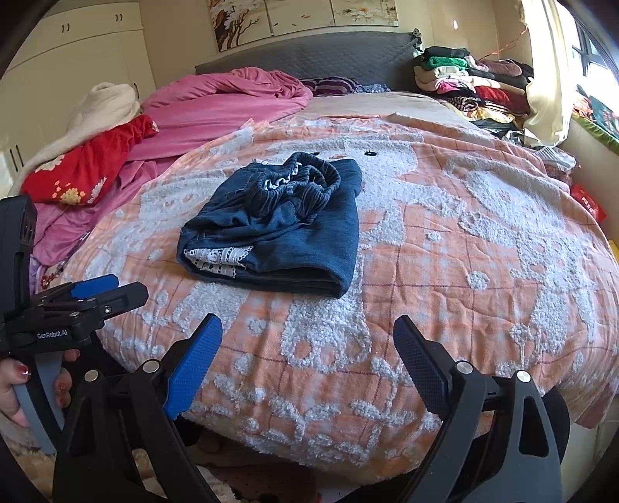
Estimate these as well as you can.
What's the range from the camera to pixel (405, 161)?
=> 38.8 centimetres
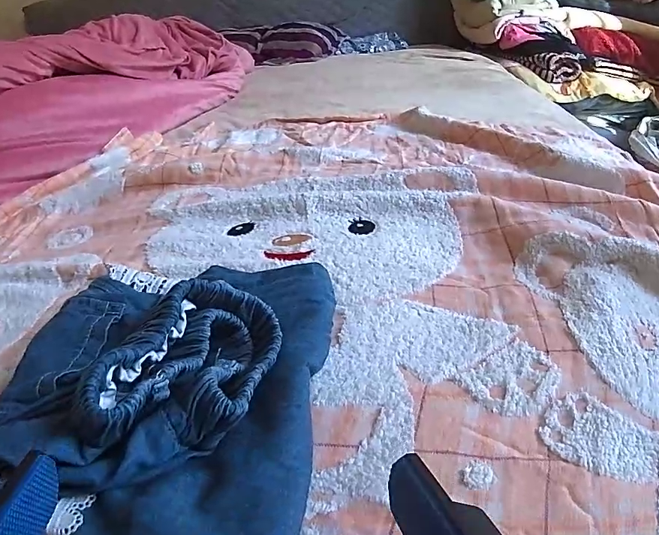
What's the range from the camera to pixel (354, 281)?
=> 34.9 centimetres
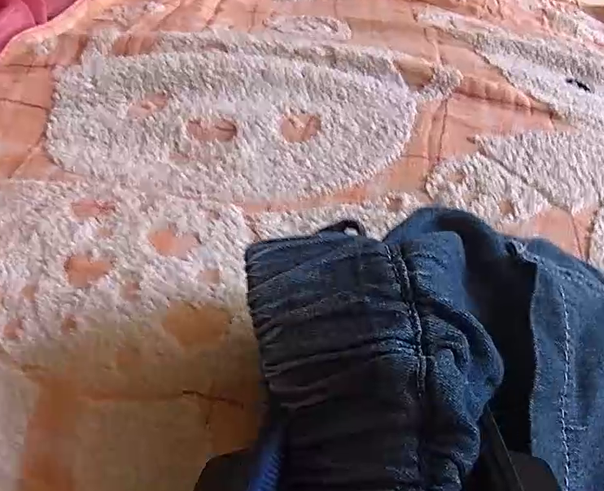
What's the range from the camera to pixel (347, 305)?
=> 11.3 centimetres
